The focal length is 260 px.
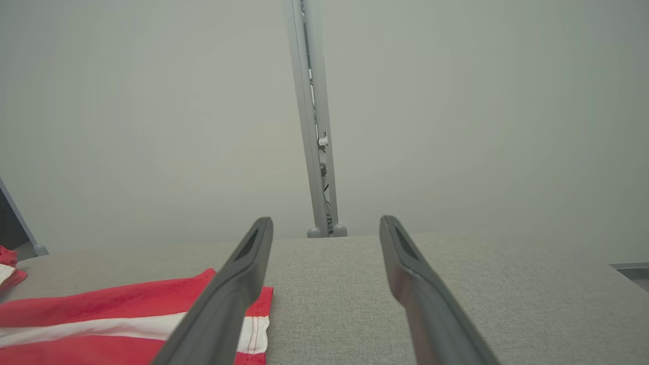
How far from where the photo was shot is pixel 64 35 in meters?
0.623

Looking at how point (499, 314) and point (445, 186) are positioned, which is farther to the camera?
point (445, 186)

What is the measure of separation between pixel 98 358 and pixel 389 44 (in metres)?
0.672

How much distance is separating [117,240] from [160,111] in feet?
1.483

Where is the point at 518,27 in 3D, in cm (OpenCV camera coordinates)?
(40.1, -32.2, 55.6)

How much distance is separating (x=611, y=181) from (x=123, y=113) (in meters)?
1.240

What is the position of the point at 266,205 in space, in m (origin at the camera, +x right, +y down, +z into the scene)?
(-0.160, 0.065, 0.729)

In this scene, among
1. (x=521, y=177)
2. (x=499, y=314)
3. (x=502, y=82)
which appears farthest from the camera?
(x=521, y=177)

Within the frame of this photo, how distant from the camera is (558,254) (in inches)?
13.60

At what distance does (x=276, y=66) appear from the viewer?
0.619 meters

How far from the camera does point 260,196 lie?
72.4cm

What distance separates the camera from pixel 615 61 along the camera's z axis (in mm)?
553

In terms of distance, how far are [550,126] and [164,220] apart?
103.4cm

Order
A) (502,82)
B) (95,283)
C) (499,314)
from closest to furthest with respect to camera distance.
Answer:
1. (499,314)
2. (95,283)
3. (502,82)

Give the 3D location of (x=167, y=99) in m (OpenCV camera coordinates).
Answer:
(-0.386, -0.203, 0.658)

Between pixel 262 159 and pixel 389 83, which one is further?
pixel 262 159

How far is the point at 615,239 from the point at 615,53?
47.9 cm

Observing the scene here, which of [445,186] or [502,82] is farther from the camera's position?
[445,186]

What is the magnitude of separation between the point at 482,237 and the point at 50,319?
545mm

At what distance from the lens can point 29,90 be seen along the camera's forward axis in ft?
2.199

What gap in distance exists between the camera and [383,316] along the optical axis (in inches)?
10.18

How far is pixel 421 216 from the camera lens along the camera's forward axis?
713 mm

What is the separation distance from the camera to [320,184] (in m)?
0.708
